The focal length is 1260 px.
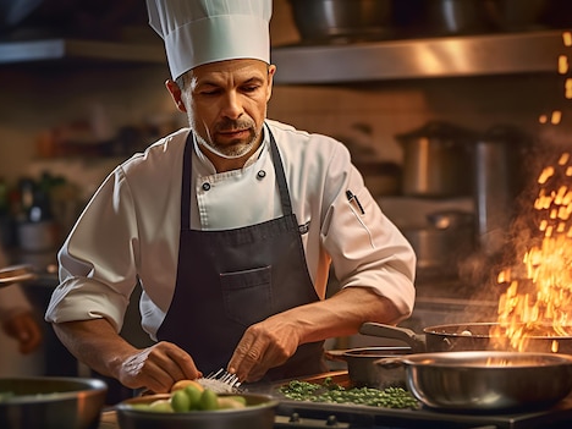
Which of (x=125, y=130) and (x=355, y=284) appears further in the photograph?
(x=125, y=130)

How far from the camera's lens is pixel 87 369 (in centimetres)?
475

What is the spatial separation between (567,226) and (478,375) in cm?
216

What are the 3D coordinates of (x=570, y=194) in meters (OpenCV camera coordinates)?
(0.94, -0.06, 4.20)

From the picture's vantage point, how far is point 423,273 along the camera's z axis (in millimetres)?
4276

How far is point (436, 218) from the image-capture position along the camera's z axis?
178 inches

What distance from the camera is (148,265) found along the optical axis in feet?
9.30

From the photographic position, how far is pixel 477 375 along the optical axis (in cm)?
206

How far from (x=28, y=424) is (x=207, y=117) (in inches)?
43.1

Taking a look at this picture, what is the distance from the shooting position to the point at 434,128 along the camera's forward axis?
4.56m

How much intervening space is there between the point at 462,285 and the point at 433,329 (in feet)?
5.47

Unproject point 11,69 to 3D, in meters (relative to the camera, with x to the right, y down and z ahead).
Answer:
(-1.21, -0.64, 5.53)

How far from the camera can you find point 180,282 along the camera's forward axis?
9.17ft

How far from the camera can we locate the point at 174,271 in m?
2.81

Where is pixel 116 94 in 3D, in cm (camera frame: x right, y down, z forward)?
(-75, -53, 555)

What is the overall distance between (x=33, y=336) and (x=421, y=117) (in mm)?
1757

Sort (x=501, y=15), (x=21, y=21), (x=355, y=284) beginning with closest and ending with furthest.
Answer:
(x=355, y=284)
(x=501, y=15)
(x=21, y=21)

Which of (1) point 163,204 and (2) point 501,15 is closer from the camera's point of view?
(1) point 163,204

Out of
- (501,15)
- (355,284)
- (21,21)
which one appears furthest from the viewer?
(21,21)

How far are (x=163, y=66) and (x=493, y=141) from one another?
5.50 ft

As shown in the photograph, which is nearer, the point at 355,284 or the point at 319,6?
the point at 355,284

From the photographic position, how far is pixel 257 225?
2.79 m

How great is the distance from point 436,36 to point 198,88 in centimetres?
164
